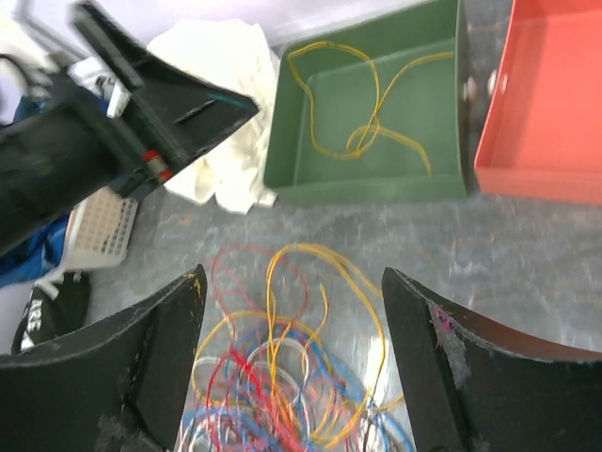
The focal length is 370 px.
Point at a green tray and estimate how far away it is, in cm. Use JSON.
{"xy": [425, 107], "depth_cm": 38.2}
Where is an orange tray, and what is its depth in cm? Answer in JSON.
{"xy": [540, 148], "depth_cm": 31.7}
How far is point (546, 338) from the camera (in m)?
0.282
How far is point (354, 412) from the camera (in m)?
0.338
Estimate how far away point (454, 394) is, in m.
0.083
